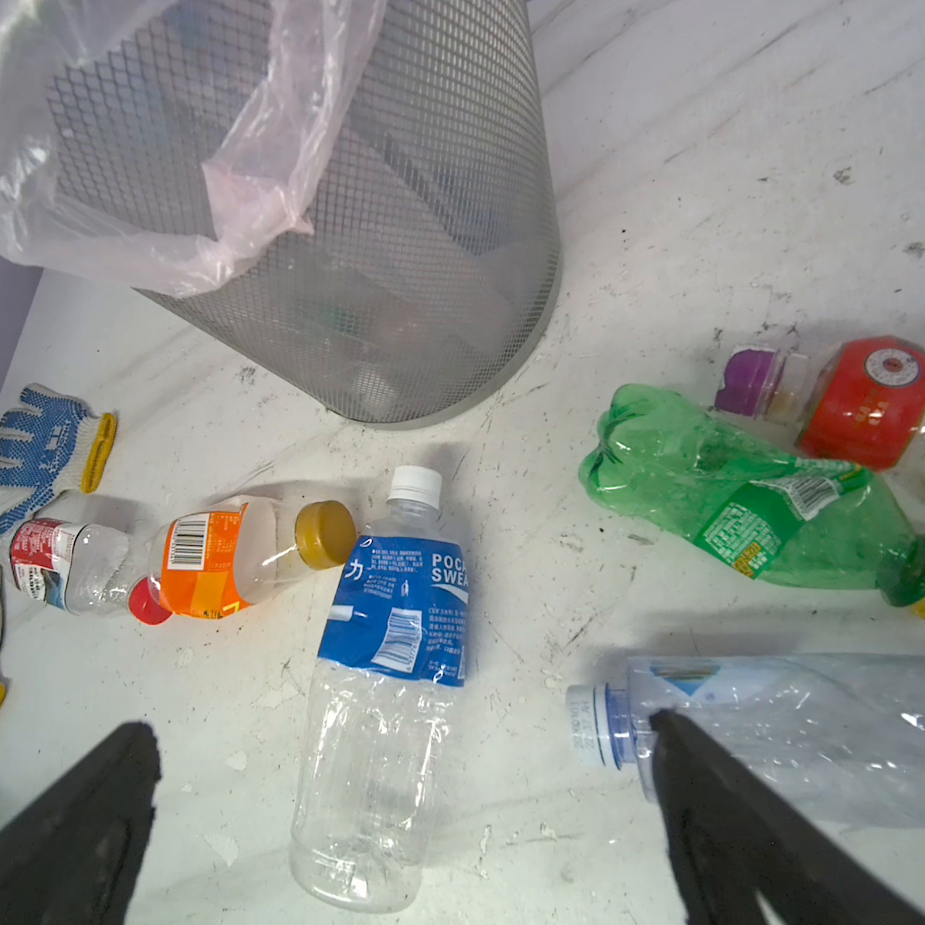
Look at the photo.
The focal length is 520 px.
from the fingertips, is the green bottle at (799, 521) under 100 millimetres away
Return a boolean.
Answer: false
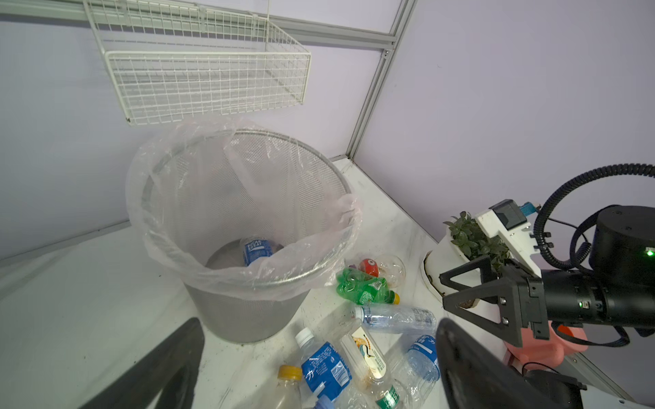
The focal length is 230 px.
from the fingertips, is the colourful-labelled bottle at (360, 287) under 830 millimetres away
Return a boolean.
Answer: true
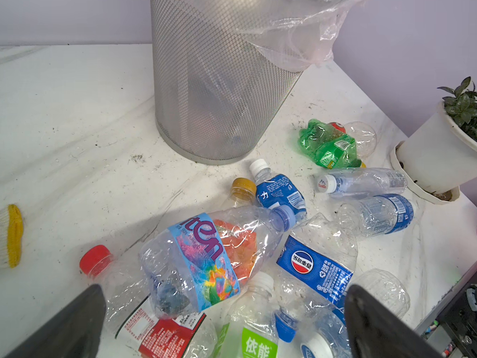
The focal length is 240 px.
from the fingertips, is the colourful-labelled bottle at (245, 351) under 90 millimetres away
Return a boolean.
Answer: false
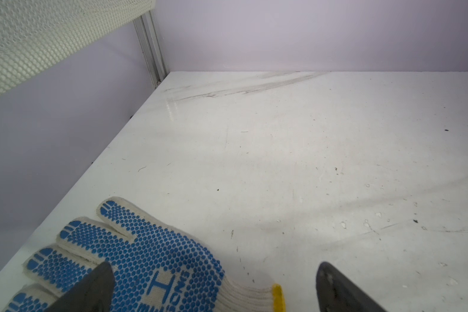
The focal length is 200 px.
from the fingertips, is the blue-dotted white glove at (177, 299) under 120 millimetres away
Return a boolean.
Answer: true
